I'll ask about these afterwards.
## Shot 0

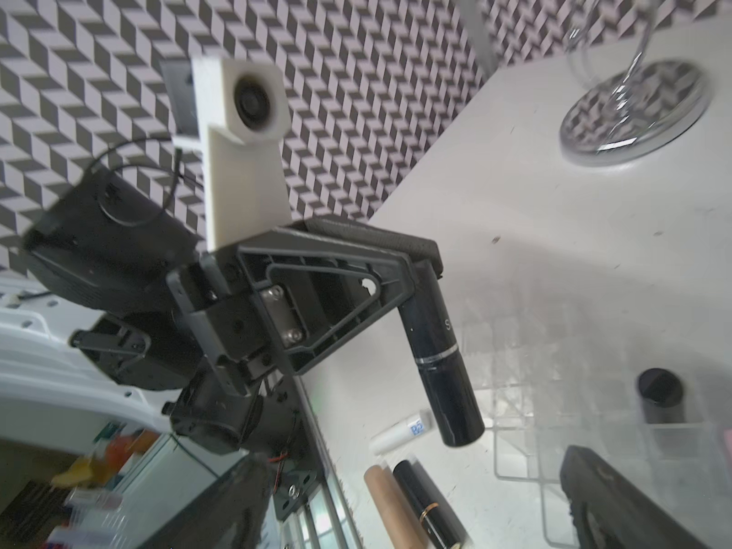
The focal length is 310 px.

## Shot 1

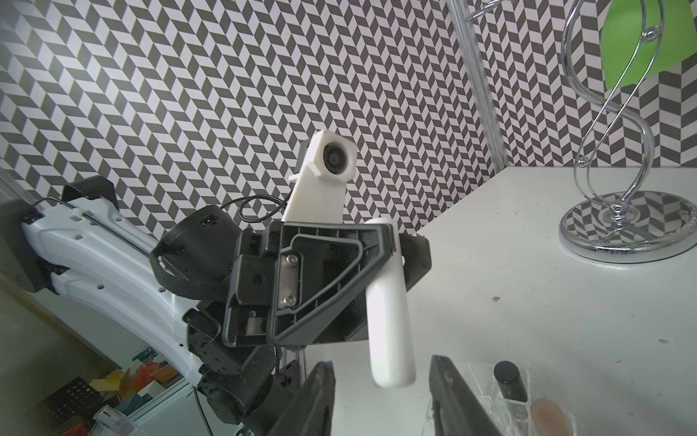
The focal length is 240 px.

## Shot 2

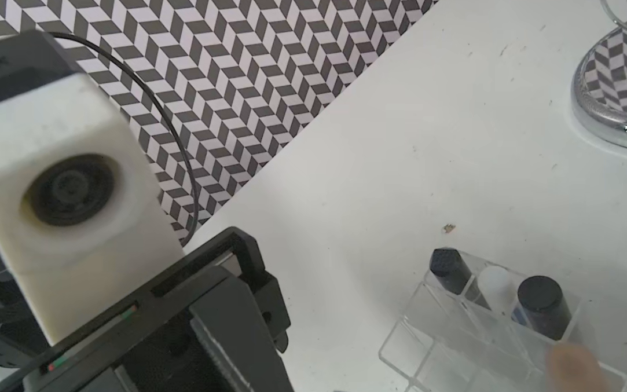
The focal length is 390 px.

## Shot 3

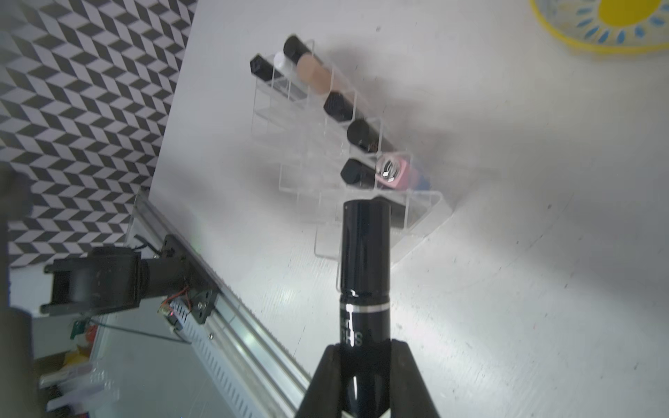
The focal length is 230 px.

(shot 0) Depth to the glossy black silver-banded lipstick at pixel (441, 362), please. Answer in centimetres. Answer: Somewhere near 11.9 cm.
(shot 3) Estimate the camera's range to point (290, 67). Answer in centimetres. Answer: I'd say 23.8 cm.
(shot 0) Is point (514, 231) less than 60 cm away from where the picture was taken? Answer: Yep.
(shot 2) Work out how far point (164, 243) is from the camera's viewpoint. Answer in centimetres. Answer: Approximately 13.0 cm.
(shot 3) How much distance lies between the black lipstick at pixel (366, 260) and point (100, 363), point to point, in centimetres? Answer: ~79.8 cm
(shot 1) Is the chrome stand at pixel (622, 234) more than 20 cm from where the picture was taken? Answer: Yep.
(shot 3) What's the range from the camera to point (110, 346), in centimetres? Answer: The camera is 55.4 cm from point (110, 346).
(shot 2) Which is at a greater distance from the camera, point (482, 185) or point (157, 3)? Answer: Point (157, 3) is more distant.
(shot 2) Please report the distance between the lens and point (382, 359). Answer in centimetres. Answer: Roughly 31.6 cm.
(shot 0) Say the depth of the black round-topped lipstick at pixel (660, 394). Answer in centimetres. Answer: 14.3 cm, roughly.
